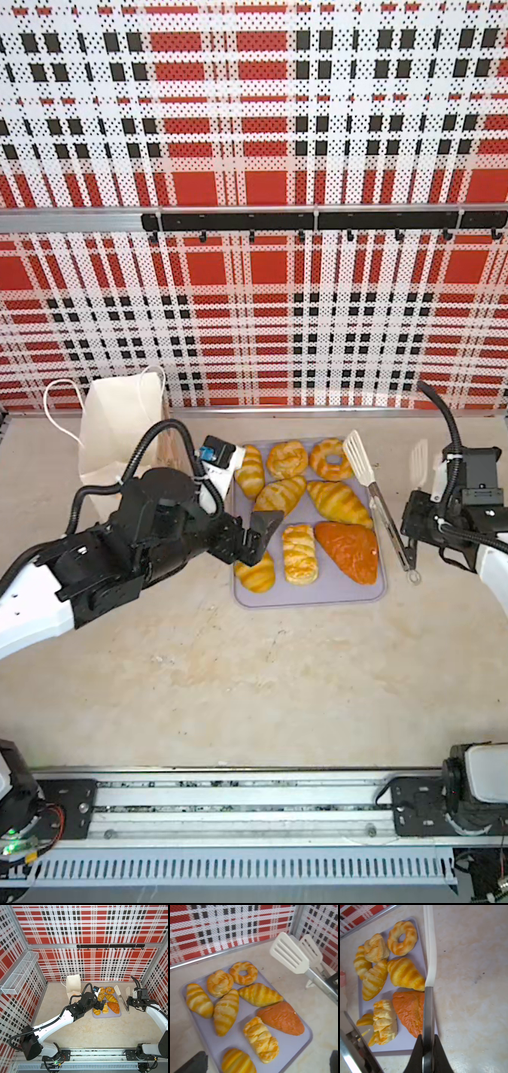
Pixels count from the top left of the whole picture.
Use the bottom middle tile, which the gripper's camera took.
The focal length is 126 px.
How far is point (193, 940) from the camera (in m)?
0.495
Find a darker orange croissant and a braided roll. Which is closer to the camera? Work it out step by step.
Darker orange croissant: at (280, 1018), depth ≈ 36.2 cm
Braided roll: at (261, 1039), depth ≈ 31.9 cm
Depths: 31.9 < 36.2
Closer to the camera: braided roll
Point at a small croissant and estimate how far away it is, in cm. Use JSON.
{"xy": [238, 1068], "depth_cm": 27.4}
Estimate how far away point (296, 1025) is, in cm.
36.8
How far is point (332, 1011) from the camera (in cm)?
45.8
